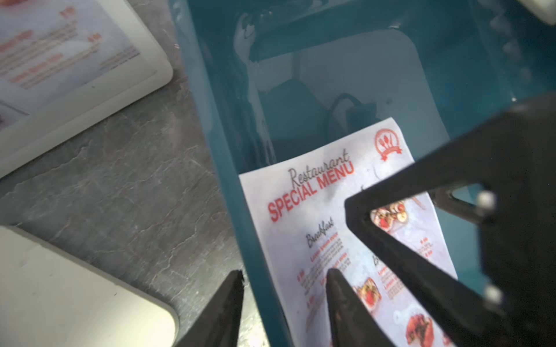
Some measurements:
Input: Not the pixel distance, the real one: how far is the bench at (x=119, y=180) from the SPECIAL MENU sheet at (x=289, y=198)? Report lengths in centimeters.
Output: 13.2 cm
Input: What's the depth of the bench at (x=119, y=180) in this frame? Report lengths in centimeters.
Output: 14.4 cm
Input: What's the z-distance of the SPECIAL MENU sheet at (x=289, y=198) from the camera? Report lengths in centimeters.
Output: 10.0 cm
Input: Which object, the surface at (x=174, y=61) or the surface at (x=71, y=96), has more distance to the camera?
Output: the surface at (x=174, y=61)
Input: What is the depth value of the surface at (x=168, y=98)? Report lengths in centimeters.
Output: 15.1 cm
Input: Please compute the straight-line distance between the surface at (x=358, y=287) and the surface at (x=168, y=98). Report lengths in centimeters.
Output: 17.9 cm
